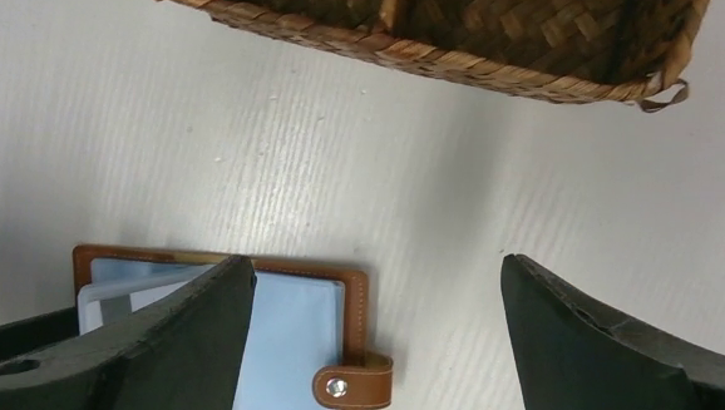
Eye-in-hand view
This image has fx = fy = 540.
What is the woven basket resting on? The woven basket is resting on a pale, whitish surface.
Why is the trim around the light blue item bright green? It isn't green; the trim is brown.
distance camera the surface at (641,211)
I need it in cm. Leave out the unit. 24.6
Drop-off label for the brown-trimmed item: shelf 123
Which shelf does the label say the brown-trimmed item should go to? The label says it should go to shelf 123.
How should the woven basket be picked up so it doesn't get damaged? Grip its rim gently, without crushing the weave.
